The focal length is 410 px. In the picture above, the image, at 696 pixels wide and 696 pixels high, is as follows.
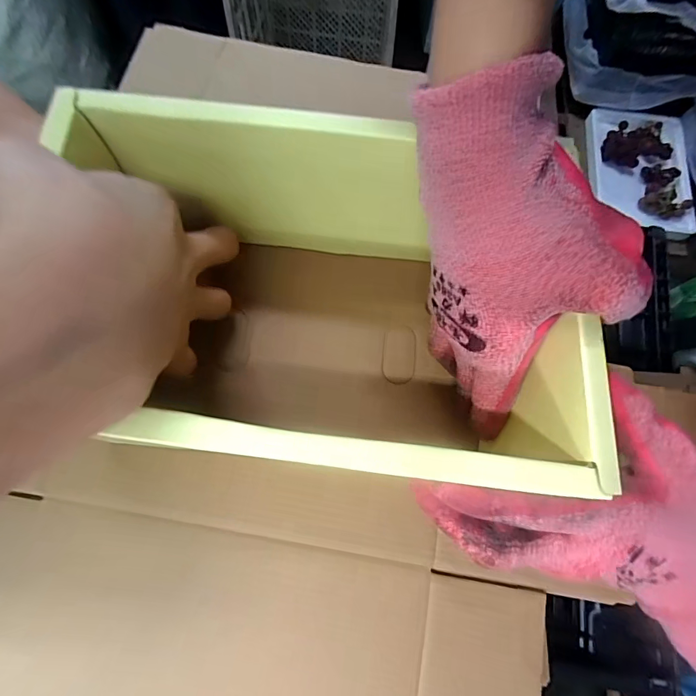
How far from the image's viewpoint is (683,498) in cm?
16.4

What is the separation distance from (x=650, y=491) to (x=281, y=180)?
217 mm

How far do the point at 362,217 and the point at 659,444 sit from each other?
0.585ft

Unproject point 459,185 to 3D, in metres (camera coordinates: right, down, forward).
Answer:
(0.035, -0.052, 0.129)

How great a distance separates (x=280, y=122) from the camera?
171 millimetres

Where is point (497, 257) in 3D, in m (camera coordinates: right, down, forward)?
(0.050, -0.030, 0.137)

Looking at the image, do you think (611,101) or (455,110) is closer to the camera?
(455,110)

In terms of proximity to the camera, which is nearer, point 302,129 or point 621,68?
point 302,129

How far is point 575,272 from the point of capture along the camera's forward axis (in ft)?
0.425

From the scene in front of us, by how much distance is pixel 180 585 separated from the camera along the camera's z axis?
8.70 inches

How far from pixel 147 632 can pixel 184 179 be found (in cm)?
23.7

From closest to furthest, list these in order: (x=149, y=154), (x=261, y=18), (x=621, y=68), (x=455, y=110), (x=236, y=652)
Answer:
1. (x=455, y=110)
2. (x=149, y=154)
3. (x=236, y=652)
4. (x=621, y=68)
5. (x=261, y=18)

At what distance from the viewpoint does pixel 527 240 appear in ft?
0.423

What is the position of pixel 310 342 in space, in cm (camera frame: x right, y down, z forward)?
(-2.3, -0.4, 25.6)

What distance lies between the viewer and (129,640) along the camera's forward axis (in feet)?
0.692

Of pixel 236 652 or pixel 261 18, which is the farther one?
pixel 261 18

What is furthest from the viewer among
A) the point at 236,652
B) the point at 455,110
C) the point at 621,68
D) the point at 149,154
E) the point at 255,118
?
the point at 621,68

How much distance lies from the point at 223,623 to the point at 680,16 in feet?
5.155

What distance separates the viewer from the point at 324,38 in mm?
1511

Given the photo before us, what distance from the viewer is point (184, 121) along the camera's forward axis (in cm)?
17.3

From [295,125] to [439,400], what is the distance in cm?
16.3

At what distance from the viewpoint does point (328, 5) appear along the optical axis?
1431mm

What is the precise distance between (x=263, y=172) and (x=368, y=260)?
0.095m
